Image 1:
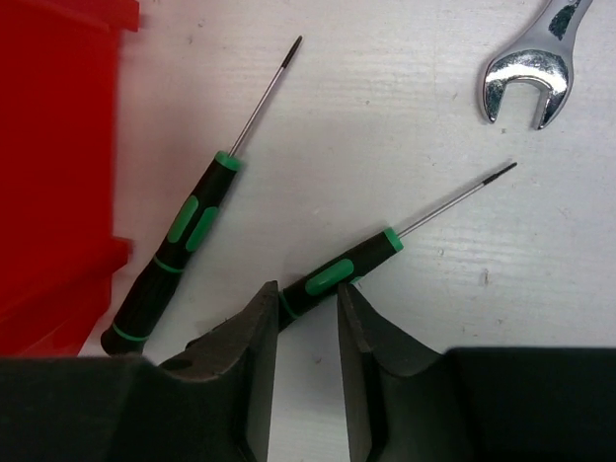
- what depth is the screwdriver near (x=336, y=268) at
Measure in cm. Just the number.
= 14.9
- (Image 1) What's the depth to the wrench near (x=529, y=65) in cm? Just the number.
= 13.1
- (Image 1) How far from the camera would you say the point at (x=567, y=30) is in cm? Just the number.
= 12.8
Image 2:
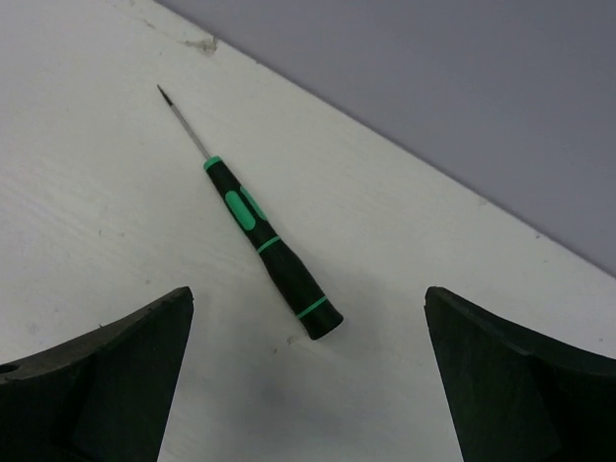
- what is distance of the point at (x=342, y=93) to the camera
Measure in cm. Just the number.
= 20.0
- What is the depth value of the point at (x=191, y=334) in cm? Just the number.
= 17.9
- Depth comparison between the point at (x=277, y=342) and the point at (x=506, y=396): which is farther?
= point at (x=277, y=342)
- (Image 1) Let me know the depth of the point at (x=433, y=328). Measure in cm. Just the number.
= 15.9
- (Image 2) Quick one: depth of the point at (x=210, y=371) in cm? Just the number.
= 17.7
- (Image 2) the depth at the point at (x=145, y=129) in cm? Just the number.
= 19.4
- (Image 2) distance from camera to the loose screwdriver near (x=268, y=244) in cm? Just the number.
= 17.8
